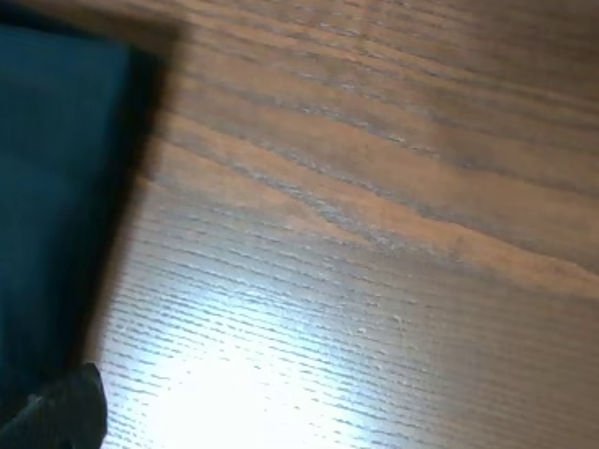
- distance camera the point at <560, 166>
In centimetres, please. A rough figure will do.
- 22 centimetres.
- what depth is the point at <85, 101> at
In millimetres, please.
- 244 millimetres.
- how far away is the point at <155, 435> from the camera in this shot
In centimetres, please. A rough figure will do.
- 27 centimetres.
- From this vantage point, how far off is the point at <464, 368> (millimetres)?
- 235 millimetres.
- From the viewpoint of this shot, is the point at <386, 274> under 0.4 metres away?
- Yep.
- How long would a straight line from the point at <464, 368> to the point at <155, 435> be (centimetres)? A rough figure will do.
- 15 centimetres.
